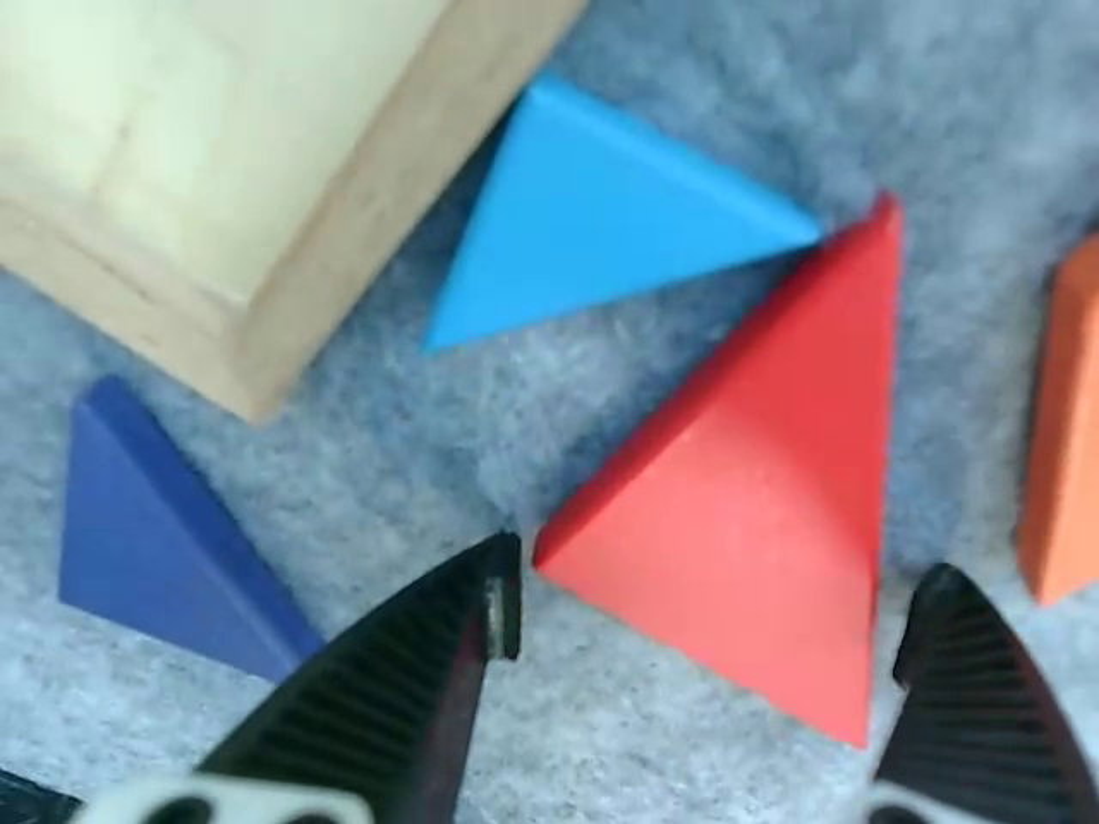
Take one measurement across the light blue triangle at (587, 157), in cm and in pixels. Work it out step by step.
Real size: about 2.2 cm
Opposite edges: (567, 83), (626, 295)
Size in pixels = sqrt((626 - 567)^2 + (295 - 83)^2) = 220 px
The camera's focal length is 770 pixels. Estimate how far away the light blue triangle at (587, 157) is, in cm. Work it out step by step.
Depth = focal length * real size / size in pixels = 770 * 2.2 / 220 = 7.7 cm
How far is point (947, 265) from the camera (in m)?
0.087
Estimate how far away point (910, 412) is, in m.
0.098
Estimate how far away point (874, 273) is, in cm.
7.9
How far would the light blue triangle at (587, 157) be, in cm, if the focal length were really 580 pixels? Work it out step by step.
Depth = focal length * real size / size in pixels = 580 * 2.2 / 220 = 5.8 cm
